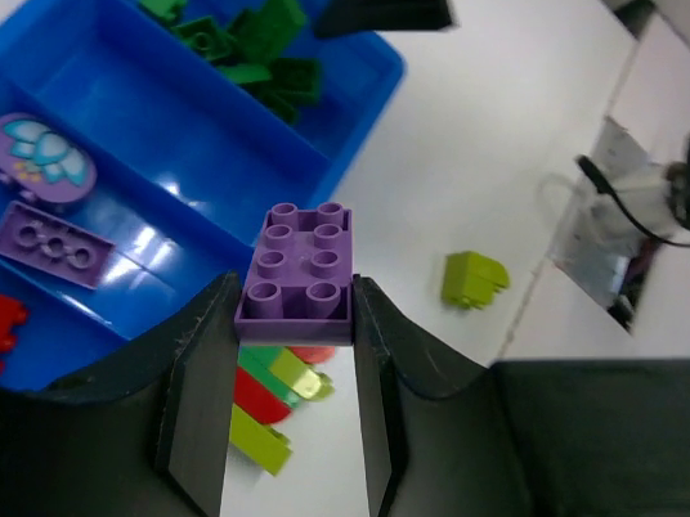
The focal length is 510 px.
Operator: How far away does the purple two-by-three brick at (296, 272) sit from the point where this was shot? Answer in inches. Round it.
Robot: 6 in
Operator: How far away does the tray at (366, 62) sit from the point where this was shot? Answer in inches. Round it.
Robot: 14 in
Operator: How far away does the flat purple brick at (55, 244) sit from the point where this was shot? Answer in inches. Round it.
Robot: 12 in
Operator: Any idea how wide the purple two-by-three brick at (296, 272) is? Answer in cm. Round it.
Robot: 3 cm
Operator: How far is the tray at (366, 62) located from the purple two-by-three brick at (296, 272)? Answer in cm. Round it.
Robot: 26 cm
